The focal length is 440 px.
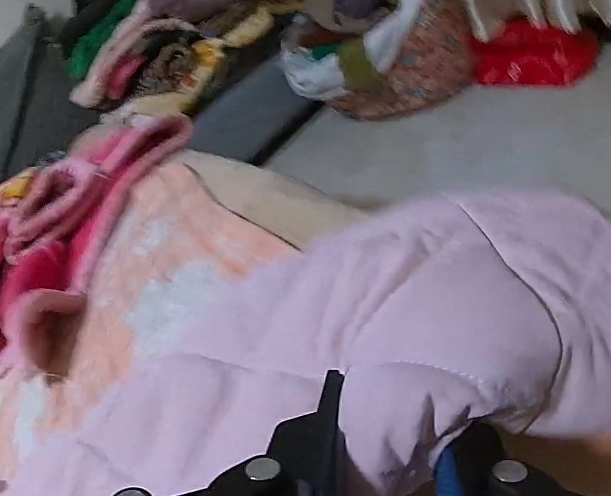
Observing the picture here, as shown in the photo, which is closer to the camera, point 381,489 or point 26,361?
point 381,489

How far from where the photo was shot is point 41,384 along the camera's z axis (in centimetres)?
36.6

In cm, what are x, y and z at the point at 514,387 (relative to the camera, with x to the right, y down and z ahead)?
(4.5, 3.1, 8.5)

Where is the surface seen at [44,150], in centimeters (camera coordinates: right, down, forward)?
(-110.7, -41.4, 157.0)

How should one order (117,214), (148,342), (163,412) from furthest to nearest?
(117,214) > (148,342) > (163,412)

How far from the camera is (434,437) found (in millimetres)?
85

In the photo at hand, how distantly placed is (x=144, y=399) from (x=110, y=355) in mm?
129

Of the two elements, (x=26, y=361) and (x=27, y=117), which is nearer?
(x=26, y=361)

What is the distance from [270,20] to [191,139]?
483 millimetres

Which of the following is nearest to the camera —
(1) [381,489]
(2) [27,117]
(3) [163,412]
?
(1) [381,489]

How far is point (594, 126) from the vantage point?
0.819m

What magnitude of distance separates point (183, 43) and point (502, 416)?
145.2 cm

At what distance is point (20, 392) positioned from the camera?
39.4cm

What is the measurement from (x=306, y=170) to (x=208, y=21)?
0.628m

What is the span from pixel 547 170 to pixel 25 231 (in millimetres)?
950

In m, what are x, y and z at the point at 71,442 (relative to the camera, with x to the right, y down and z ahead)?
(-0.144, 0.108, 0.215)

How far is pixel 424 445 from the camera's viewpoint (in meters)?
0.085

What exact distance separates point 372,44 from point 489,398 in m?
1.109

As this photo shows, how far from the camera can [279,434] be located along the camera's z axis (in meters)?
0.090

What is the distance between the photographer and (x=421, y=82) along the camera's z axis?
1.081 metres

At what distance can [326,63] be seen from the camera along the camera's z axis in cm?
111.8

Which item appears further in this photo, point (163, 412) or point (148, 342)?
point (148, 342)

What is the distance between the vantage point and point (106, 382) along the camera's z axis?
0.934ft
